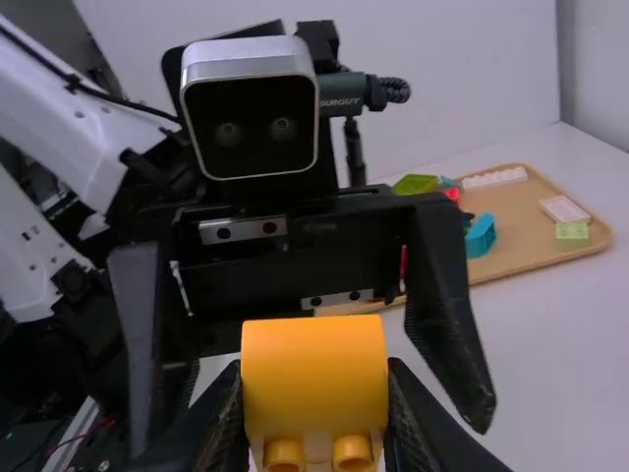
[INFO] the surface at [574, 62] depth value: 68.7 cm
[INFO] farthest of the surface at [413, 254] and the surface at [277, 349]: The surface at [413, 254]
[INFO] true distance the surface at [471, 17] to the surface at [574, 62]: 20.7 cm
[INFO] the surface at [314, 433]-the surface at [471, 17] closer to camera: The surface at [314, 433]
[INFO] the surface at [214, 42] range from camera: 11.4 cm
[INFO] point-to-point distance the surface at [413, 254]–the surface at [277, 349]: 8.7 cm
